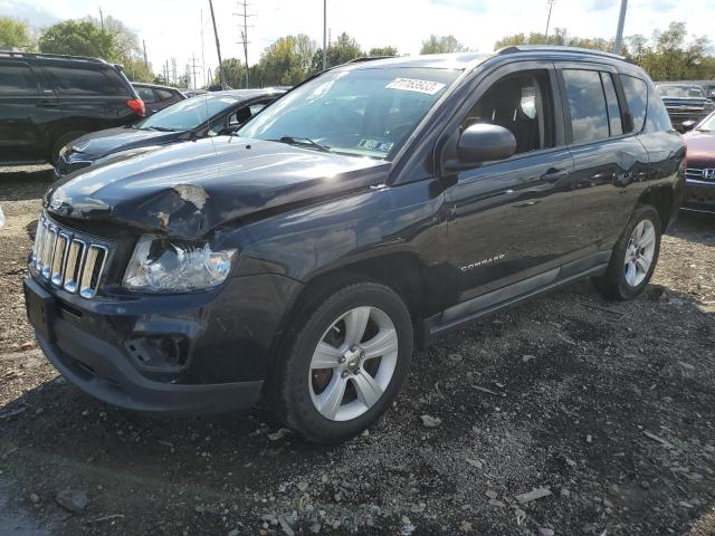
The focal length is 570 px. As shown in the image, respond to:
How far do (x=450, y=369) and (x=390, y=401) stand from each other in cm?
77

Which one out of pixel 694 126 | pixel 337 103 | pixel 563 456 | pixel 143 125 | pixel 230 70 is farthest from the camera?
pixel 230 70

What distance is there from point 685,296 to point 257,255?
14.2 ft

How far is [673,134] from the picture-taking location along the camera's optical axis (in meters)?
4.88

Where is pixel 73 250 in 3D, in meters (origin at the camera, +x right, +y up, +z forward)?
(-1.17, 0.07, 2.35)

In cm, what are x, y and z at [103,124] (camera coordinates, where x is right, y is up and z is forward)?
(-419, 237, 937)

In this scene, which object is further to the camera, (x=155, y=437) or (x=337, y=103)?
(x=337, y=103)

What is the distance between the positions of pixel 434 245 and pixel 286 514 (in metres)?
1.39

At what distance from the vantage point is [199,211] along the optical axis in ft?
7.11

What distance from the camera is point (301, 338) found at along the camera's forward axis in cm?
237

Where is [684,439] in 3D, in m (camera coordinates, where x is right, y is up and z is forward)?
(1.67, -0.87, 2.90)

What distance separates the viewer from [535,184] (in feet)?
11.0

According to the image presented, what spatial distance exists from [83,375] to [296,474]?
3.30 feet

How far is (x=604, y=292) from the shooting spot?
4.70 m

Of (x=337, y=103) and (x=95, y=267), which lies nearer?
(x=95, y=267)

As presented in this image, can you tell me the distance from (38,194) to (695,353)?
8.36 meters

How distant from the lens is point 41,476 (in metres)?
2.44

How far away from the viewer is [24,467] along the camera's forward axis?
8.17ft

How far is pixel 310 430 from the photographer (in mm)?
2553

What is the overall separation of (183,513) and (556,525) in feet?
4.92

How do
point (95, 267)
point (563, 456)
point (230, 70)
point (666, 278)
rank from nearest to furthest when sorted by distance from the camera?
point (95, 267) → point (563, 456) → point (666, 278) → point (230, 70)

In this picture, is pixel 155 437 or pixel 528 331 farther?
pixel 528 331

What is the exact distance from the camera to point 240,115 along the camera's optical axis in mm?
7008
